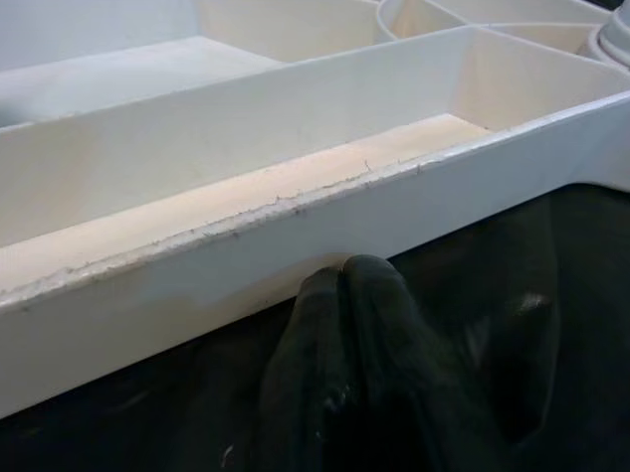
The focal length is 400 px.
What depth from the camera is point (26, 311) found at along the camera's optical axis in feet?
0.21

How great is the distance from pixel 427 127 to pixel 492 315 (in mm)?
100

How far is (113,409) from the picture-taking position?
0.09 m

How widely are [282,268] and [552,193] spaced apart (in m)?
0.11

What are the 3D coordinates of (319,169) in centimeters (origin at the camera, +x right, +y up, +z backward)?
(0.2, 2.5, -15.4)

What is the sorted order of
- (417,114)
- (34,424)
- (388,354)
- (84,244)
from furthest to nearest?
(417,114)
(84,244)
(34,424)
(388,354)

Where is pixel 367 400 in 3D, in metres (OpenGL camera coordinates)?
(0.008, -0.025, -0.061)

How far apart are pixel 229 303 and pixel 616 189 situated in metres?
0.14

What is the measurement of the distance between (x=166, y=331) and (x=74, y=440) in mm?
28

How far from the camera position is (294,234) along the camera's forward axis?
0.267 feet

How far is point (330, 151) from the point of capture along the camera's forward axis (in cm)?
16.4

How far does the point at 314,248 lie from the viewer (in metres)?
0.09

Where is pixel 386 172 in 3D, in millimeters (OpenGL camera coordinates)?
(15, 13, -83)

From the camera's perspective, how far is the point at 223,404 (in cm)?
8.6

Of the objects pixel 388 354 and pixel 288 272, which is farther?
pixel 288 272

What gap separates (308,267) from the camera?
9.5 centimetres

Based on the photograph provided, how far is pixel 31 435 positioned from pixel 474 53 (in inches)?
7.66

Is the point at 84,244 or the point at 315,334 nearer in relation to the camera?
the point at 315,334

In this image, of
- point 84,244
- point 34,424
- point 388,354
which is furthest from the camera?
point 84,244

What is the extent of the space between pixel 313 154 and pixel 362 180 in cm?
8.5

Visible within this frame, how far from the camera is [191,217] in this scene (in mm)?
134

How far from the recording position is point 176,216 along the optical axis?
0.442 feet
